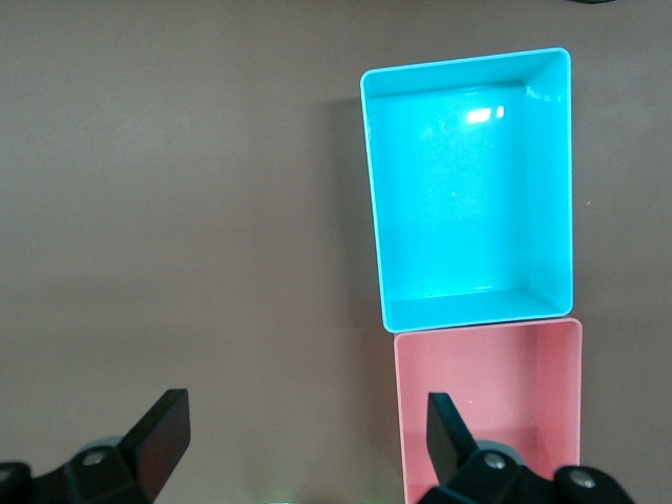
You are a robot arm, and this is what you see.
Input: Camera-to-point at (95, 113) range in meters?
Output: Approximately 0.577 m.
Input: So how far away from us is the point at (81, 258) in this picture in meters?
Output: I'd estimate 0.614 m.
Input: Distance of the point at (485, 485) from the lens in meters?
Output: Around 0.095 m.
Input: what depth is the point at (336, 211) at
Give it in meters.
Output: The depth is 0.593 m.
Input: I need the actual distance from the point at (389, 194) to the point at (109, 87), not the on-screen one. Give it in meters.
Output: I'd say 0.425 m.
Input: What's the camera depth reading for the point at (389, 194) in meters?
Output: Roughly 0.586 m.
